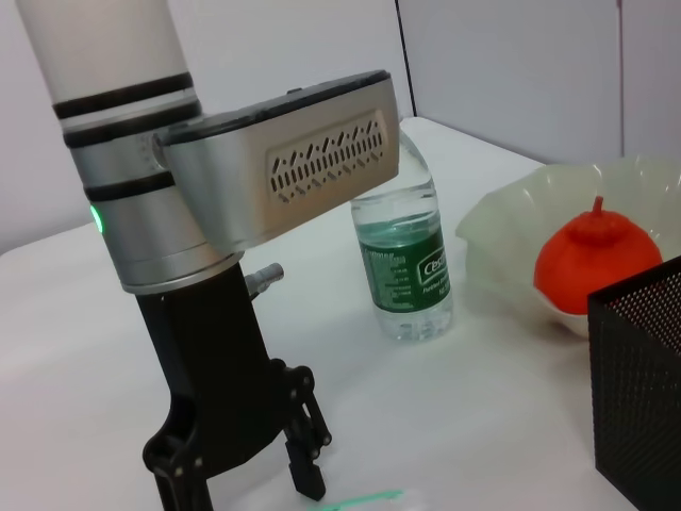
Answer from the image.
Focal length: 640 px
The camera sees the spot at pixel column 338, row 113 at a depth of 26 centimeters.
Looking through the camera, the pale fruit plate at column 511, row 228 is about 52 centimeters away.
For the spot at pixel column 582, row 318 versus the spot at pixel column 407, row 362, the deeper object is the spot at pixel column 407, row 362.
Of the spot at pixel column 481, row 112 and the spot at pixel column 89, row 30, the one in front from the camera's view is the spot at pixel column 89, row 30.
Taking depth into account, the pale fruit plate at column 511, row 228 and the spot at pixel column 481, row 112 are 31 centimeters apart.
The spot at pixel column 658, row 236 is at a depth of 51 centimeters.
